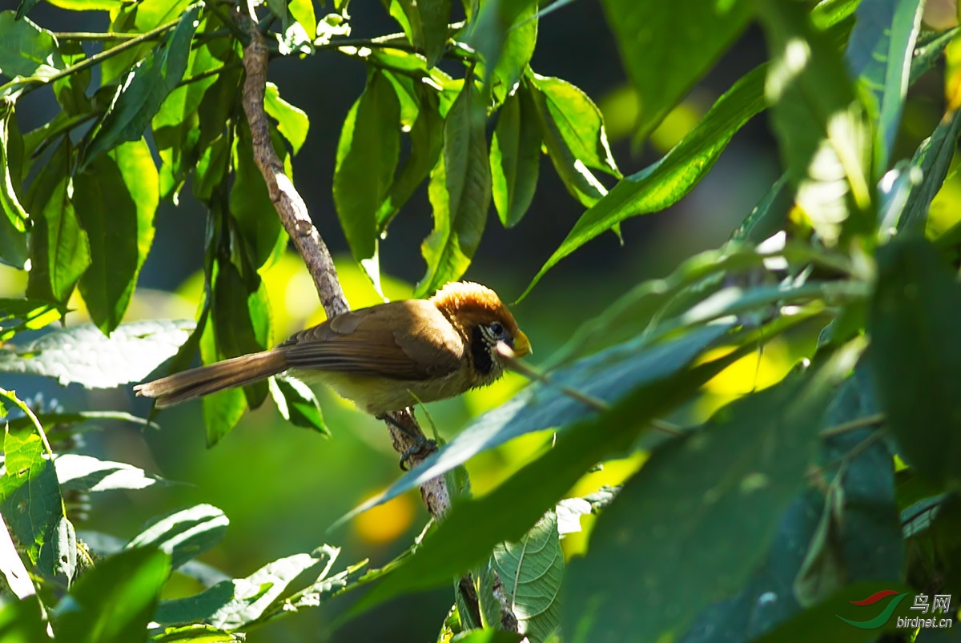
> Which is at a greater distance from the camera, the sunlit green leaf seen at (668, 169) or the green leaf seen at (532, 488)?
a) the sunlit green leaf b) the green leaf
a
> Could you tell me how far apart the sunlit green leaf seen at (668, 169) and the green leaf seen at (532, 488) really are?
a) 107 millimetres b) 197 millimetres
b
